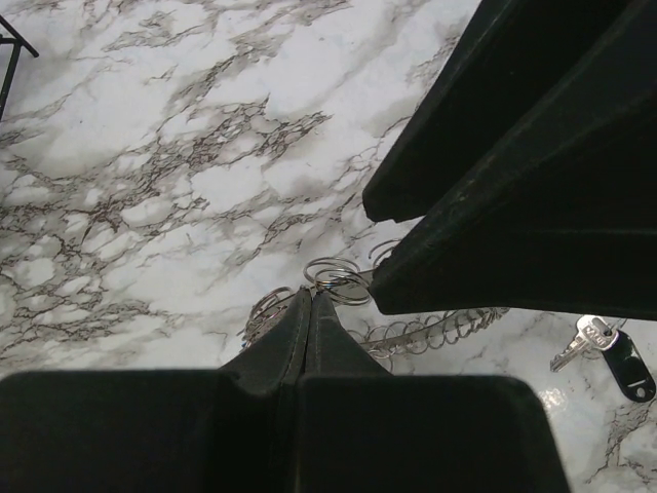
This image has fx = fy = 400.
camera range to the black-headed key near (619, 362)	26.9 cm
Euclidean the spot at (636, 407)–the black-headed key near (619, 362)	3.0 cm
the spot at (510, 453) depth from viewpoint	3.0 cm
